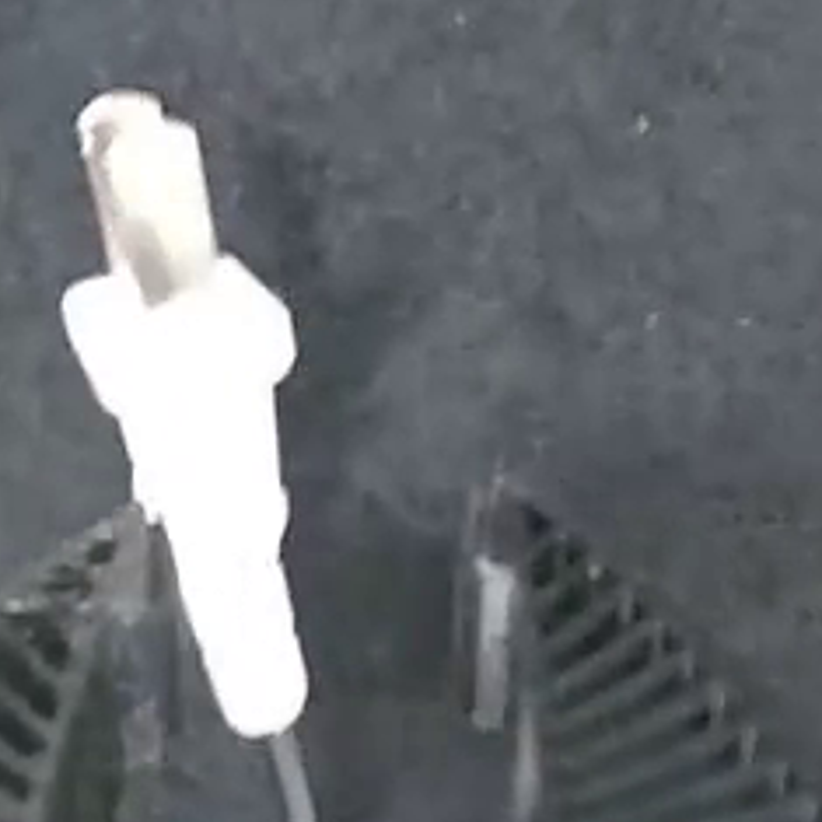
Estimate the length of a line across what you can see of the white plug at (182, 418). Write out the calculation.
Physical size ≈ 1.3 cm
Endpoints: (125, 442), (287, 376)
Size in pixels = sqrt((287 - 125)^2 + (442 - 376)^2) = 175 px
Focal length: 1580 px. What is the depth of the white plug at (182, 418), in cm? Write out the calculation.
Depth = focal length * physical size / size in pixels = 1580 * 1.3 / 175 = 11.7 cm
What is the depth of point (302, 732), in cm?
15.0
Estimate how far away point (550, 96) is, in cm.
13.0
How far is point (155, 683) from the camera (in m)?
0.12
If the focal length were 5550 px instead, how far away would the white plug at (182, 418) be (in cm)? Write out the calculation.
Depth = focal length * physical size / size in pixels = 5550 * 1.3 / 175 = 41.2 cm
